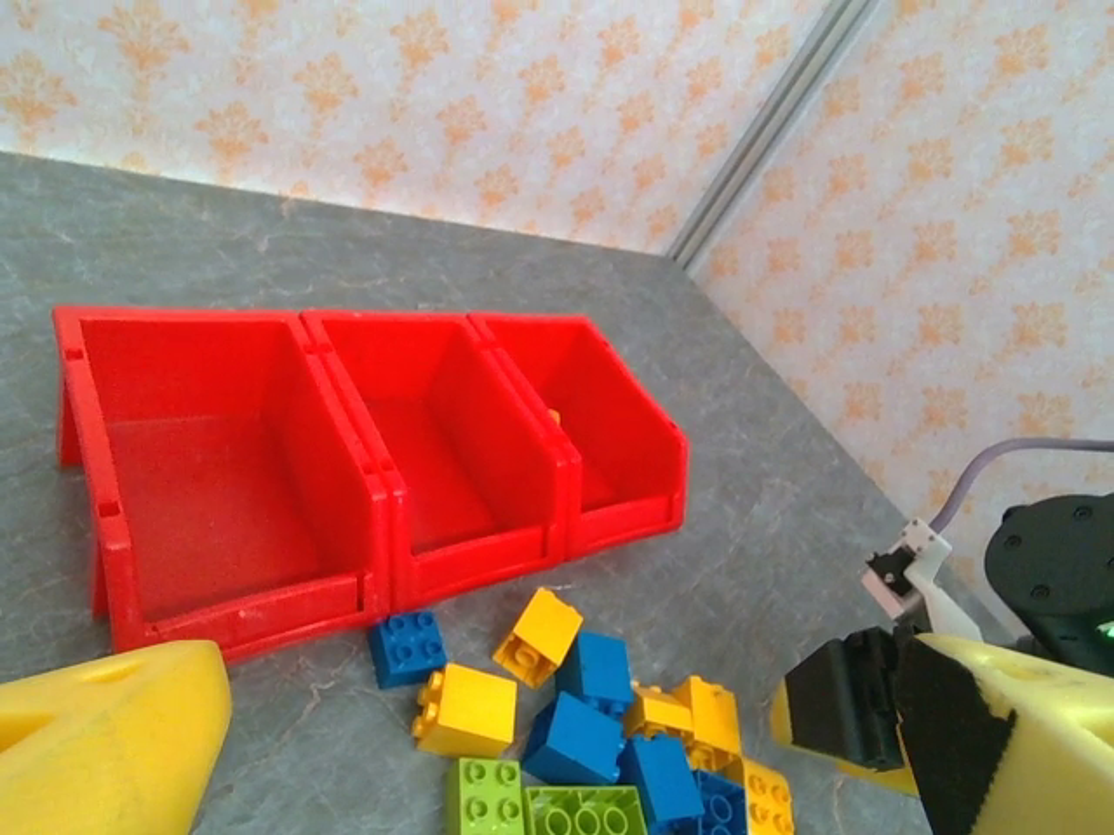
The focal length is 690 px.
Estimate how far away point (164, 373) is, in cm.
37.2
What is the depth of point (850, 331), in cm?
85.1
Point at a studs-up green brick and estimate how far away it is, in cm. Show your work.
Pixel: (484, 787)
Edge pixels: (448, 796), (521, 796)
Size in pixels = 521 − 448 = 73 px
Actual size ≈ 3.4 cm
Depth = focal length × actual size ÷ size in pixels = 690 × 3.4 ÷ 73 = 32.1 cm
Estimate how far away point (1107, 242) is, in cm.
65.4
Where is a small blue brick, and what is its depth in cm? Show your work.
Pixel: (408, 651)
Edge pixels: (400, 614), (414, 682)
Size in pixels = √((414 − 400)² + (682 − 614)²) = 69 px
Actual size ≈ 3.5 cm
Depth = focal length × actual size ÷ size in pixels = 690 × 3.5 ÷ 69 = 35.0 cm
